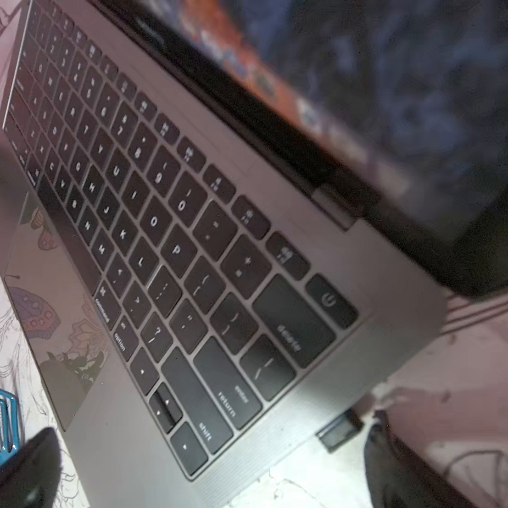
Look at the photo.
Aligning with the laptop. Lateral correction? Vertical correction?
Answer: right by 15 millimetres, then up by 69 millimetres
After a 90 millimetres push forward along its pointing axis, is the end effector still shy of the laptop?
Answer: no
